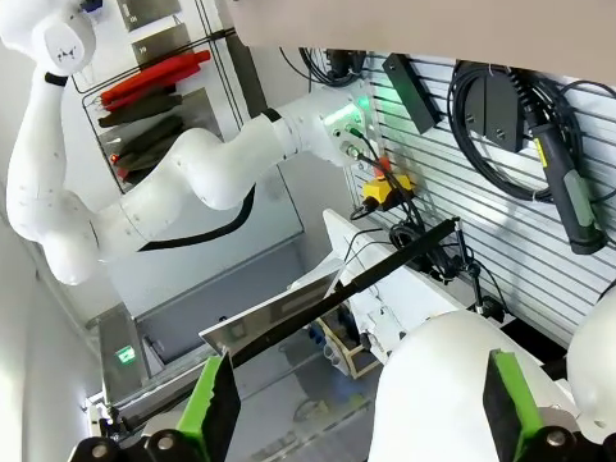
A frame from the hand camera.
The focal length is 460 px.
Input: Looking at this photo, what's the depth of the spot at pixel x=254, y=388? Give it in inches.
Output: Approximately 162.6 inches
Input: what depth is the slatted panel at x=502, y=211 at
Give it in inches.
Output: Approximately 28.3 inches
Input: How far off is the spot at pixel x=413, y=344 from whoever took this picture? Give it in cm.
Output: Approximately 30.1 centimetres
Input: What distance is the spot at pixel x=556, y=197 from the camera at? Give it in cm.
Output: Approximately 53.0 centimetres
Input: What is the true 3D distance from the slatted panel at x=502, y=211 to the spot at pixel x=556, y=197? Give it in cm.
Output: Approximately 18.9 centimetres
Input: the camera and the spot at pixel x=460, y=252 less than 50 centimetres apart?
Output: No
